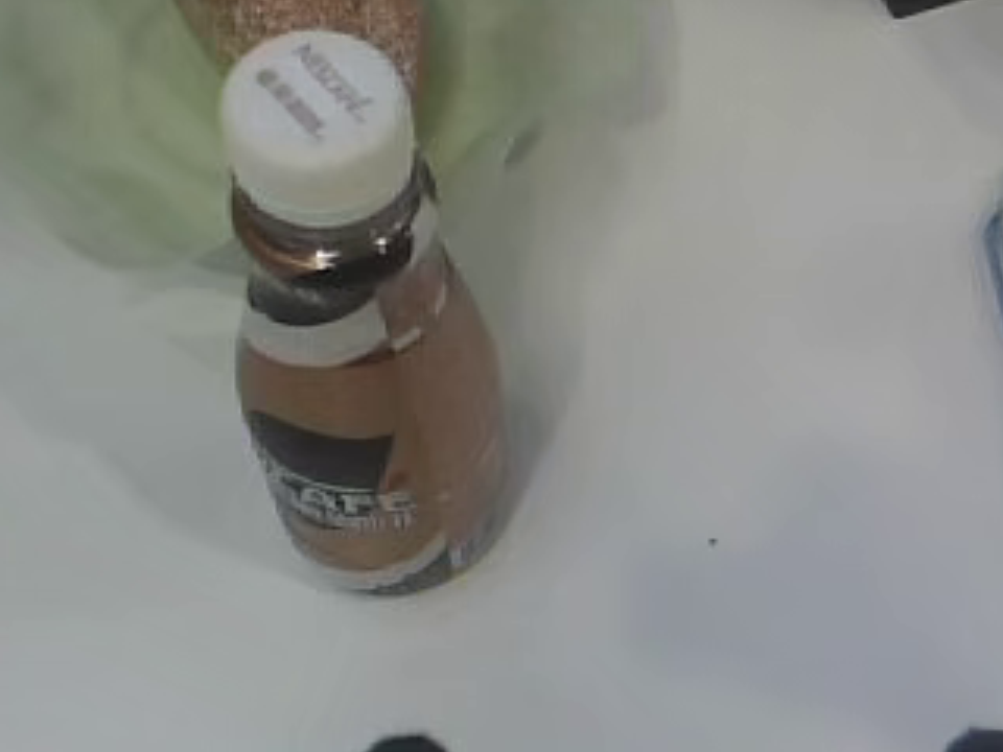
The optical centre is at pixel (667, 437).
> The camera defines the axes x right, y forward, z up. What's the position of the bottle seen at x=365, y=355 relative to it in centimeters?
(-6.0, 30.4, 1.6)
